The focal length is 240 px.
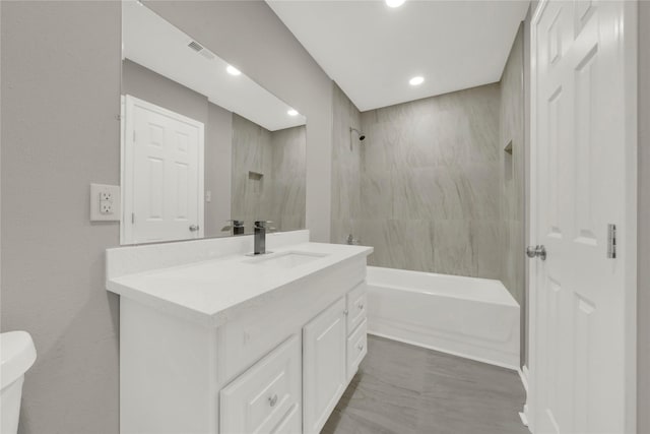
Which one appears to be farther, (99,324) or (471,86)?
(471,86)

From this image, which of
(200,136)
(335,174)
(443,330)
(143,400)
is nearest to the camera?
(143,400)

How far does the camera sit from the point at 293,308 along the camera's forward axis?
887 mm

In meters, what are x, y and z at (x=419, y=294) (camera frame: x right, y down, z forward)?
(0.82, 0.67, 2.07)

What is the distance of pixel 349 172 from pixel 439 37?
1.45 m

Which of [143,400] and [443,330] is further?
[443,330]

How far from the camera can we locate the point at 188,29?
111cm

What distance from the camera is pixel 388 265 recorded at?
9.93ft

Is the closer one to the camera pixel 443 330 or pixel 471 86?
pixel 443 330

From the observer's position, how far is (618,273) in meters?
0.60

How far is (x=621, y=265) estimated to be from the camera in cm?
59

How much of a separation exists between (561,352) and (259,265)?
1.30m

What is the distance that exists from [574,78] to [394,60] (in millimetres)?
1585

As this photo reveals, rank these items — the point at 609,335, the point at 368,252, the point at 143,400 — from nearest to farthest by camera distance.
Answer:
the point at 609,335, the point at 143,400, the point at 368,252

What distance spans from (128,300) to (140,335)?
133 mm

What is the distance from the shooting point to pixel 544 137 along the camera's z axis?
3.63 ft

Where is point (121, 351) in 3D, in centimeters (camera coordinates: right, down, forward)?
(-71, 47, 84)

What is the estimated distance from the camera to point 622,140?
58 centimetres

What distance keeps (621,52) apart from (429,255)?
2437mm

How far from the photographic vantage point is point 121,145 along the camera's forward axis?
87cm

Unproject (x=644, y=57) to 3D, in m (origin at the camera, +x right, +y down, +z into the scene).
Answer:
(0.72, -0.36, 0.54)

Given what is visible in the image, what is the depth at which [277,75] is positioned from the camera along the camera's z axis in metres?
1.70

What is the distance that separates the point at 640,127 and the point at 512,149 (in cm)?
179
